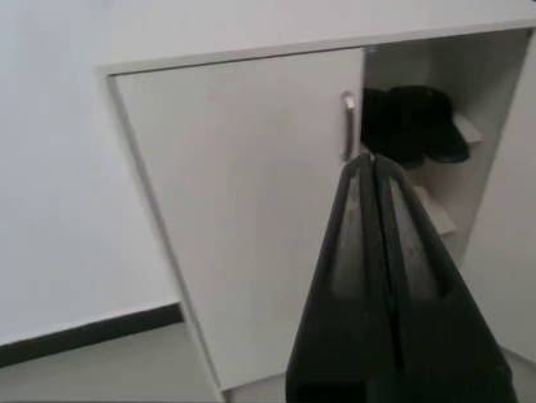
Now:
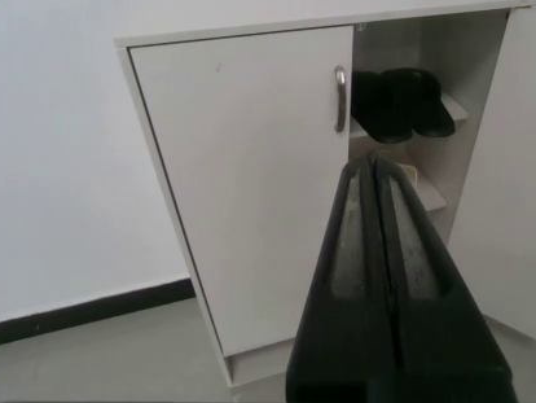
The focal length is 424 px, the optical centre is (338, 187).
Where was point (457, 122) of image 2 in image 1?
[471, 144]
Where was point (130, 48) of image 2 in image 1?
[112, 76]
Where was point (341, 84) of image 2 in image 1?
[349, 110]
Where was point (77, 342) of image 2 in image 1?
[66, 369]
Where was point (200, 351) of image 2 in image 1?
[195, 379]
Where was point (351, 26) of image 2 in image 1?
[361, 48]
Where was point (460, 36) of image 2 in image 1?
[475, 53]
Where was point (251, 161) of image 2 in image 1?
[250, 193]
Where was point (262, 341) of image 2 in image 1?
[261, 374]
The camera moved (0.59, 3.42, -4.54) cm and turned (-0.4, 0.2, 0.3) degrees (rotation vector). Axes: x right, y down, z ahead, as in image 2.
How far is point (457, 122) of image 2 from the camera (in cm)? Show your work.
Same point in image 1: (471, 144)
Lens distortion: small
With the camera's turn undone = (471, 144) rotated by (0.4, -0.2, -0.3) degrees = (469, 140)
Disparity in y = 140 - 122 = 18 px
Pixels from centre = 140 - 187 = -47 px
Depth = (focal length · move down - pixels from centre · move ahead) / disparity = (424 · 3.42 - (-47) · (-4.54)) / 18 = (1450.08 - 213.38) / 18 = 1236.7 / 18 = 68.7 cm
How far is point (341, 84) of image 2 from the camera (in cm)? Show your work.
Same point in image 1: (349, 110)
Lens distortion: small
With the camera's turn undone = (349, 110) rotated by (0.4, -0.2, -0.3) degrees = (347, 107)
Disparity in y = 107 - 84 = 23 px
Pixels from centre = 107 - 187 = -80 px
Depth = (focal length · move down - pixels from centre · move ahead) / disparity = (424 · 3.42 - (-80) · (-4.54)) / 23 = (1450.08 - 363.2) / 23 = 1086.88 / 23 = 47.3 cm
